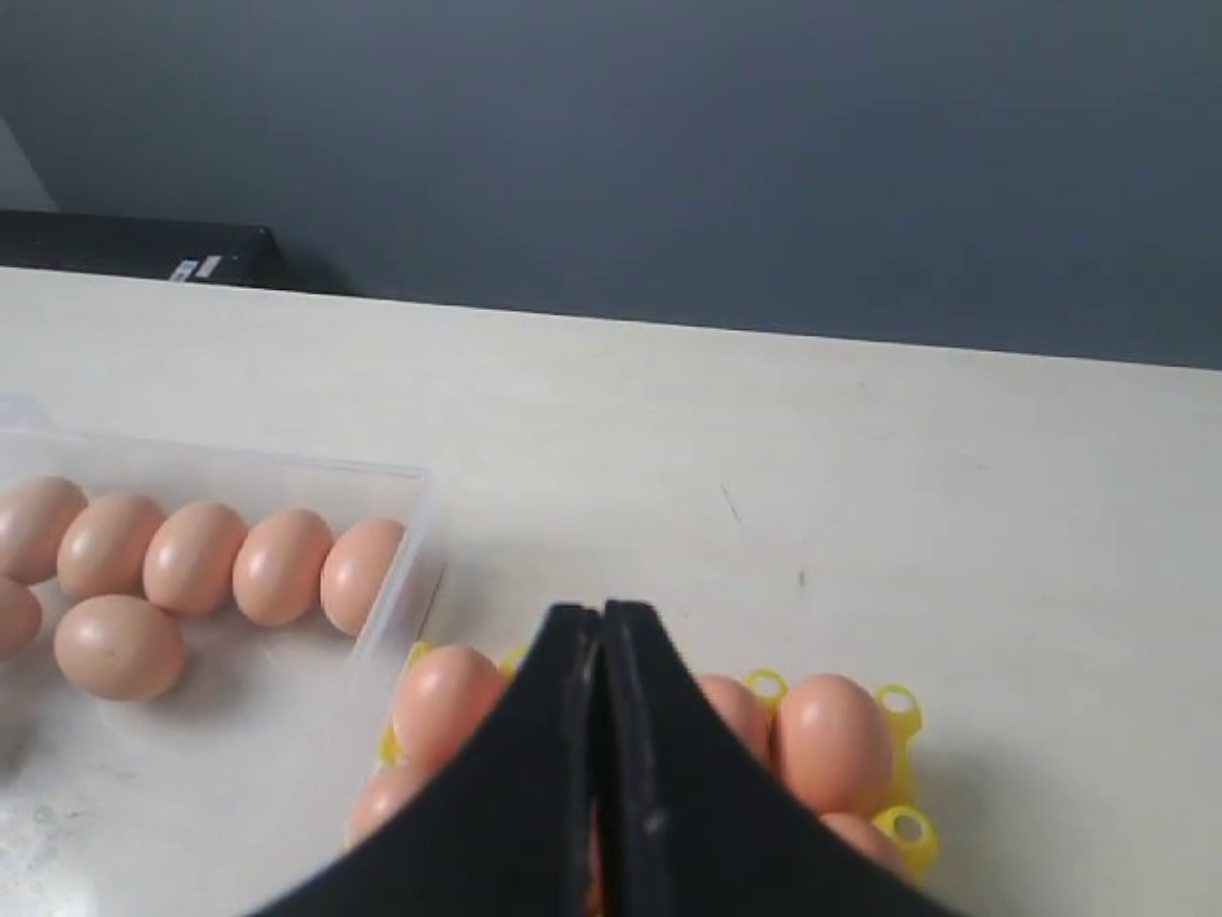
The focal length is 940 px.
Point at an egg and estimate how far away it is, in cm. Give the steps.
Location: (41, 507)
Endpoints: (43, 478), (43, 581)
Span in pixels = 581 - 478 = 103 px
Physical span ≈ 5.2 cm
Depth = focal length × physical span / span in pixels = 940 × 5.2 / 103 = 47.5 cm
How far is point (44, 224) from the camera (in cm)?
111.5
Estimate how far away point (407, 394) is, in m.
0.57
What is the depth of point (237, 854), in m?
0.38
